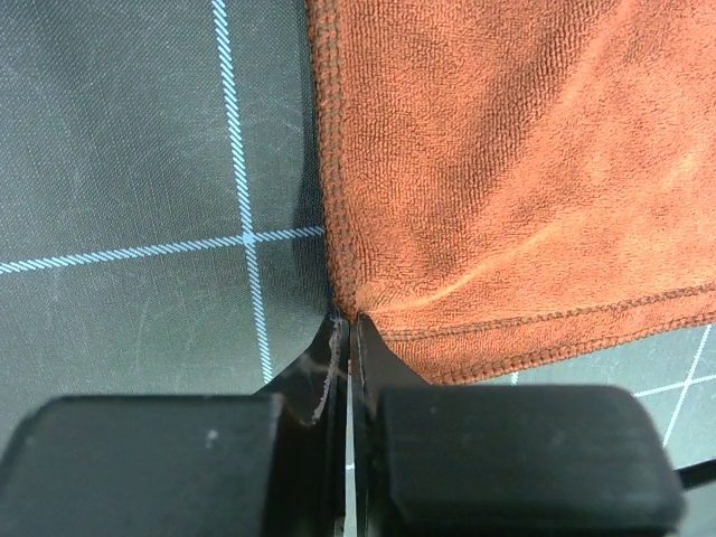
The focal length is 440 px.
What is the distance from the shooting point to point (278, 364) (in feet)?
0.517

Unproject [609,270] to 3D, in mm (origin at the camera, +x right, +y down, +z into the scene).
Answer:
(100, 0, 175)

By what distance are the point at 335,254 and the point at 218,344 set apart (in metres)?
0.051

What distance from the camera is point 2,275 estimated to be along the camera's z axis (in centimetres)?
12.2

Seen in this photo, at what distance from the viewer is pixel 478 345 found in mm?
174

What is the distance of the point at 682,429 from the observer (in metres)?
0.248

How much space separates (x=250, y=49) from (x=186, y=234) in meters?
0.055

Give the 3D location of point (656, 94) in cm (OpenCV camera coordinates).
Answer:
(10.2, -6.0, 14.9)

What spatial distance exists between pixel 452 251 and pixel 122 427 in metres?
0.128

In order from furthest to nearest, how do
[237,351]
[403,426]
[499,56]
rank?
[237,351], [499,56], [403,426]

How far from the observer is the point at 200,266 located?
0.446 feet

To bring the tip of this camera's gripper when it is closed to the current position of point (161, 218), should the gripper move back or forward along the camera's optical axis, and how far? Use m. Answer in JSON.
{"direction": "back", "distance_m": 0.022}

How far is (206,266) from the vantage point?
13.6 cm

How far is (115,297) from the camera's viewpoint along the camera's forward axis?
133 millimetres

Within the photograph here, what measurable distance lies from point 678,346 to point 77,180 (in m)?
0.262

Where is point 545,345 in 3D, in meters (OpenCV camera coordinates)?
(0.078, 0.031, 0.183)

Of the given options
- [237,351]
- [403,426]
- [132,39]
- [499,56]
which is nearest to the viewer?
[403,426]

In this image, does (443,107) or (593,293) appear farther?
(593,293)

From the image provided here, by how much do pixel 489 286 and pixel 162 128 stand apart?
119 millimetres

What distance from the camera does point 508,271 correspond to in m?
0.162

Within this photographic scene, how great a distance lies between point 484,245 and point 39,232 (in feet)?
0.444

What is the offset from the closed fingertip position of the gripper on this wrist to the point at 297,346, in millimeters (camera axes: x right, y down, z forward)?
(-19, 9, 8)

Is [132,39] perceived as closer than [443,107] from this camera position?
Yes

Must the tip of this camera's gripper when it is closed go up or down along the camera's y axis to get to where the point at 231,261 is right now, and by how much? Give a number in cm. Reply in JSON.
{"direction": "up", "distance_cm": 2.1}

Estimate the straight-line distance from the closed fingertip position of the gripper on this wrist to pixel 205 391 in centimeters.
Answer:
5.7

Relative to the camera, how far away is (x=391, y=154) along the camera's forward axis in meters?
0.135

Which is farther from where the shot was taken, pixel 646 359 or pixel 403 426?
pixel 646 359
